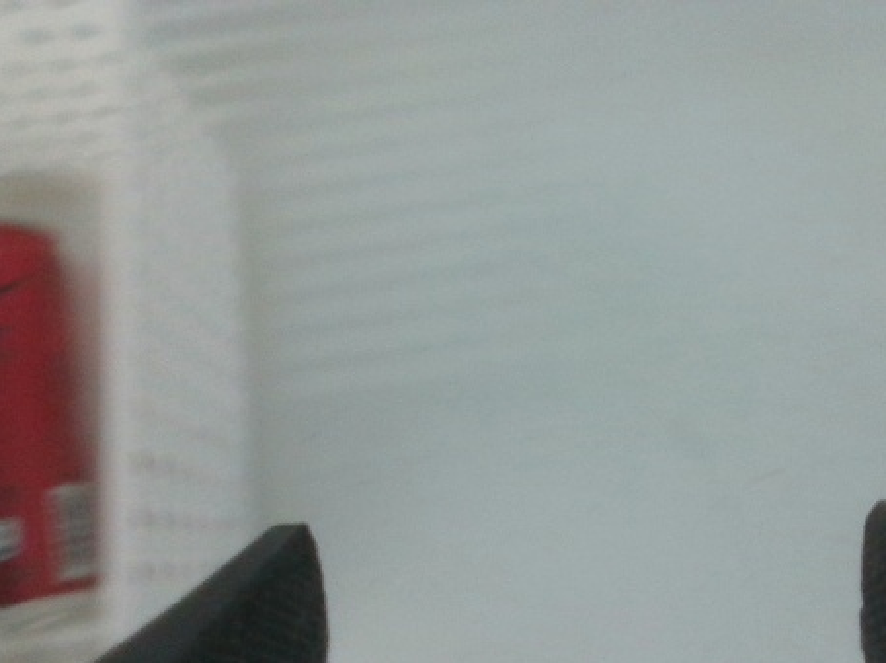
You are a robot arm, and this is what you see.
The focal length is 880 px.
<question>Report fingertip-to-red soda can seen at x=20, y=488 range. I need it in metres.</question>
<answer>Around 0.294m</answer>
